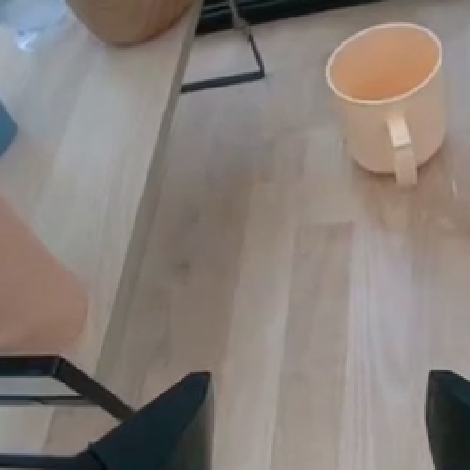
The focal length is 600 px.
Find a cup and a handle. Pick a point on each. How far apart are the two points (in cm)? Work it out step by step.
Cup: pixel (387, 59), depth: about 47.7 cm
Handle: pixel (397, 124), depth: about 42.4 cm
Gap across the image: about 6.8 cm
Depth gap = 47.7 - 42.4 = 5.3 cm
Straight-line distance = sqrt(gap across the image^2 + depth gap^2) = sqrt(6.8^2 + 5.3^2) = 8.6 cm
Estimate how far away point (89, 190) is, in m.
0.378
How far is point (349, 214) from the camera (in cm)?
49.5
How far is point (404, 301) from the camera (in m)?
0.439
